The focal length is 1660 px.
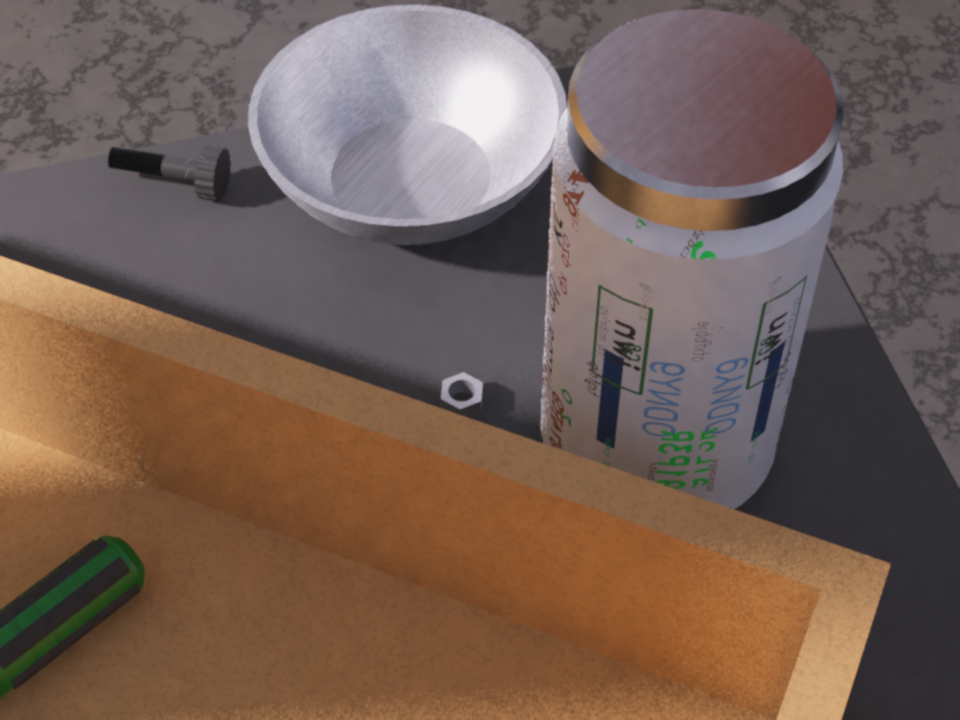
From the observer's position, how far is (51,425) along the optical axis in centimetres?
51.0

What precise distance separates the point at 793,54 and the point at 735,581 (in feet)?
0.44

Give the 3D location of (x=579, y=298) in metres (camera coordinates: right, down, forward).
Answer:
(0.026, -0.016, 0.439)

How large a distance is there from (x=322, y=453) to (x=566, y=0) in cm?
140.6

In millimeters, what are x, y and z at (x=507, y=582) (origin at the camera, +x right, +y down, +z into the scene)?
(8, 63, 468)

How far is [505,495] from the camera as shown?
0.43 meters

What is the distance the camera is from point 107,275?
0.57 meters

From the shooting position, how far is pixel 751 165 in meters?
0.40

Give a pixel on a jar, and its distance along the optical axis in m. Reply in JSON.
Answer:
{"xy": [686, 247], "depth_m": 0.405}

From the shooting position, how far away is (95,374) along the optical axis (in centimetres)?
47.5

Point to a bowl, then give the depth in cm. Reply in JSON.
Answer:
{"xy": [407, 122], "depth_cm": 61.1}

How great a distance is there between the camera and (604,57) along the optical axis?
1.378 ft

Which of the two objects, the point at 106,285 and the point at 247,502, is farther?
the point at 106,285

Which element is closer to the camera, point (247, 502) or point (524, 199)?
point (247, 502)

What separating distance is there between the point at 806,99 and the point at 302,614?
206 mm

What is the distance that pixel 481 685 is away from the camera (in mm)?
470

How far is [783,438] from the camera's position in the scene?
1.729 feet

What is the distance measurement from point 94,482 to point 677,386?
0.19m

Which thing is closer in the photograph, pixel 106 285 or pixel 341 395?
pixel 341 395
